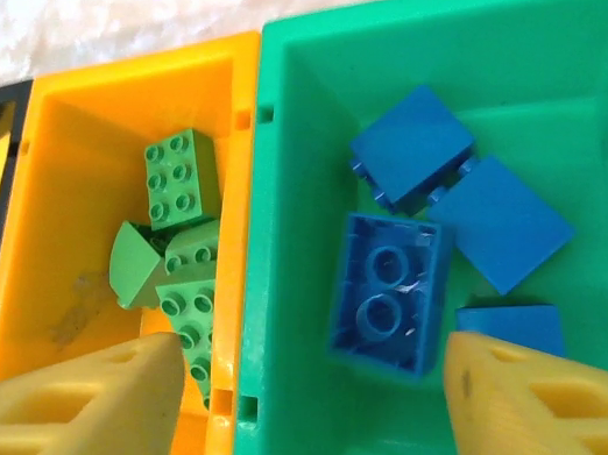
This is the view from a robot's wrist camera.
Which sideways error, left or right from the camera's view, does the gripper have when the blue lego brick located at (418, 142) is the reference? left
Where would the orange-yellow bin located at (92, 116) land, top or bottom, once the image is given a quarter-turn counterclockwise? bottom
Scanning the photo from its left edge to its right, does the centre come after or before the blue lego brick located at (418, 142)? before
